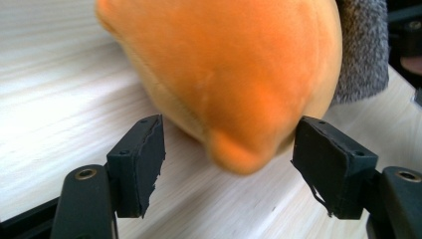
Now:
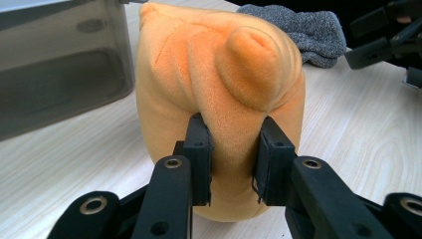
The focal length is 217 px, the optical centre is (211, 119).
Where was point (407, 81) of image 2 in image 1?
[415, 99]
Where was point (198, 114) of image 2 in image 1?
moved
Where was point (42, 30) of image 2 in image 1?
out of view
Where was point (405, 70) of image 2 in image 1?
[415, 90]
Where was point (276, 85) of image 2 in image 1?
moved
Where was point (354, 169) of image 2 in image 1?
hidden
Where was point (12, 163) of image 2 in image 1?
out of view
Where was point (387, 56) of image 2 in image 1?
out of view
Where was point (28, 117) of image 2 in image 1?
out of view
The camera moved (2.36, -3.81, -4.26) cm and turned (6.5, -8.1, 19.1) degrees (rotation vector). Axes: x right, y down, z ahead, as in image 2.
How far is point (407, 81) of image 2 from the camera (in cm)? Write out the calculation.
Same point in image 1: (415, 99)
Lens distortion: small
Without the rotation = (415, 99) rotated by (-6.5, 8.1, -19.1) degrees = (458, 42)
Parallax in x = 458 - 407 = 51 px
Pixels from centre = 458 - 211 = 247 px
Depth = (focal length * move right - pixels from centre * move ahead) / parallax = (217 * 2.36 - 247 * (-4.26)) / 51 = (512.12 - (-1052.22)) / 51 = 1564.34 / 51 = 30.7 cm
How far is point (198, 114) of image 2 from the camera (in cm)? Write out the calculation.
Same point in image 1: it moved, so can't triangulate
Depth ~ 10.1 cm
